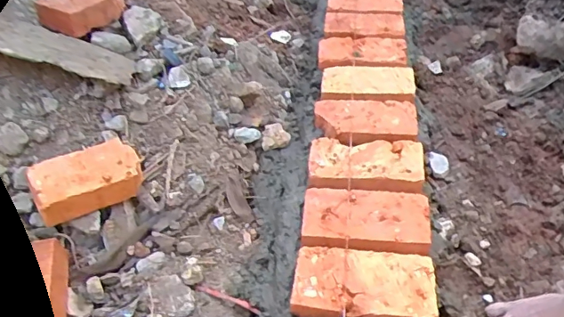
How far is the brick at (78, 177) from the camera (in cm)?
66.1
